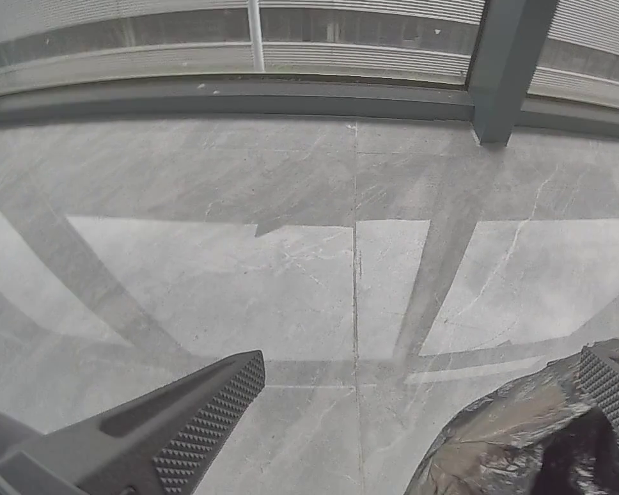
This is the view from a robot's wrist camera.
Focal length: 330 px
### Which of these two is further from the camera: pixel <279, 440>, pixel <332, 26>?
pixel <332, 26>

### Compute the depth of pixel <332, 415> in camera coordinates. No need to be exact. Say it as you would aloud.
thirty-six centimetres

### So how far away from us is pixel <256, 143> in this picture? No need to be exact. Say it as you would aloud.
sixty-four centimetres

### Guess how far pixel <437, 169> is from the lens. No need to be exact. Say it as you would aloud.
fifty-six centimetres

